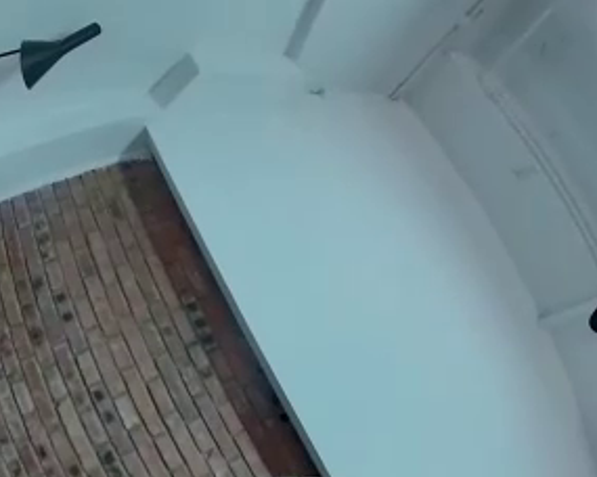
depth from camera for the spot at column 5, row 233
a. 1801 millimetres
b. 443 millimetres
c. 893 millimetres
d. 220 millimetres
c.
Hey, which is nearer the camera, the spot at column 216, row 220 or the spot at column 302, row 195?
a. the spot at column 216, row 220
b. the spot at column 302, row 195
a.
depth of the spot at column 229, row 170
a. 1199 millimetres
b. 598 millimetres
a.
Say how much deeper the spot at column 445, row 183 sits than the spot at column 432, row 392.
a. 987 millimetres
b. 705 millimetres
b.
